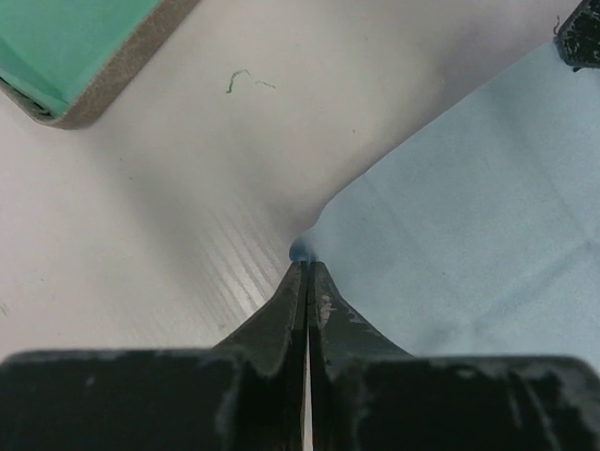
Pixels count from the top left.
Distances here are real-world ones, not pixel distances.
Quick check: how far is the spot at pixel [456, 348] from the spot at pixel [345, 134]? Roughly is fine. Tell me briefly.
Estimated: 9 centimeters.
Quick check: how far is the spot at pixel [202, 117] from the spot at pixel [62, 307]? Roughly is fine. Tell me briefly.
Estimated: 9 centimeters.
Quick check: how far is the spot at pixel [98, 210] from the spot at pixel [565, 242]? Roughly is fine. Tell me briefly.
Estimated: 17 centimeters.
